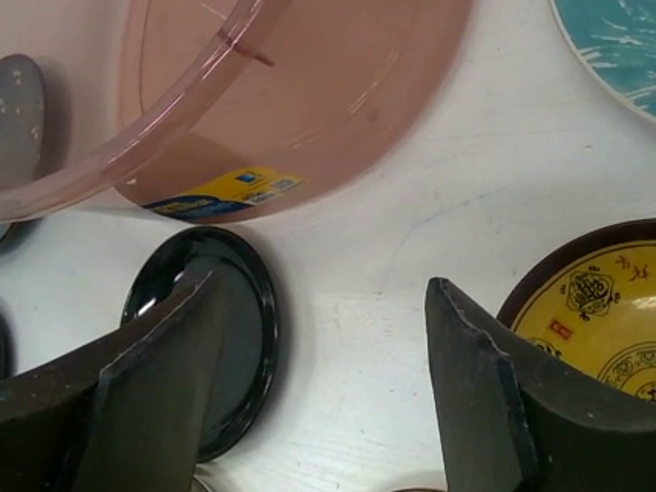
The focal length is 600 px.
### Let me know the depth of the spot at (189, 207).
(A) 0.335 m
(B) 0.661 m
A

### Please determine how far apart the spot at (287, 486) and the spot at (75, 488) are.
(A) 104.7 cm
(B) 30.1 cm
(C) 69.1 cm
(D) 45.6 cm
B

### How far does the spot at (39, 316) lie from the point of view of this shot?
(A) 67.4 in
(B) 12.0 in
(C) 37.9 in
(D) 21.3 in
D

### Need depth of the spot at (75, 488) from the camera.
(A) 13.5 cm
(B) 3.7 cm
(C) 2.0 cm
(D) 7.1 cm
D

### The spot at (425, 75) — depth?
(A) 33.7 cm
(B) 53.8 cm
A

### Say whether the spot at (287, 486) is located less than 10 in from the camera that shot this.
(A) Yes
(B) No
B

